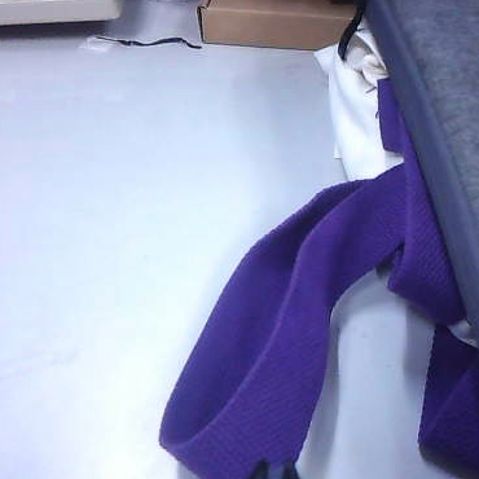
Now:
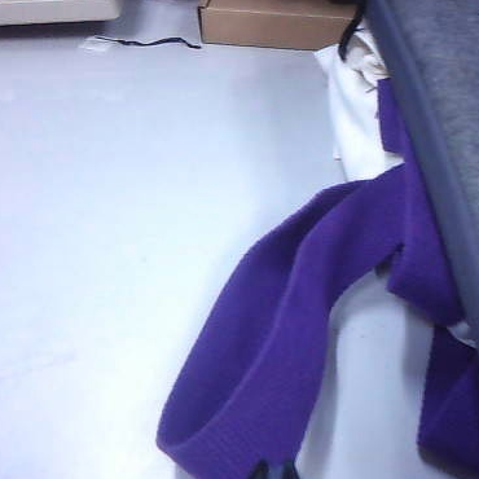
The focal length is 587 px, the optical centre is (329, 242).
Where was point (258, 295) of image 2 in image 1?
[259, 295]
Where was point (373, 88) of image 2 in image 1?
[373, 88]
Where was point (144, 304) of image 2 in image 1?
[145, 304]
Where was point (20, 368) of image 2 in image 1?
[21, 368]
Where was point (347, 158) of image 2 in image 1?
[348, 158]
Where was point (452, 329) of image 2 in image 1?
[453, 328]
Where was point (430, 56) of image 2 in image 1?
[430, 56]
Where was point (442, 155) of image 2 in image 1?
[442, 155]
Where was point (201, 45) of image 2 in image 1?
[201, 46]
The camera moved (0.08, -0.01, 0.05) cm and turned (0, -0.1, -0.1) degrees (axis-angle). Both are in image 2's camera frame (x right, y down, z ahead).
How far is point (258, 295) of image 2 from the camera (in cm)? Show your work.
Same point in image 1: (259, 295)
Lens distortion: small
Without the rotation = (259, 295) rotated by (0, 0.1, 0.1) degrees = (260, 295)
Parallax in x = 260 - 258 = 2 px, too small to triangulate
Depth by eye: about 26.7 cm
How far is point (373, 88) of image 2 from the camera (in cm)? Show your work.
Same point in image 1: (373, 88)
Lens distortion: small
Without the rotation = (373, 88) rotated by (0, 0.1, 0.1) degrees = (374, 88)
Parallax in x = 374 - 373 = 1 px, too small to triangulate
Depth by eye: about 31.3 cm
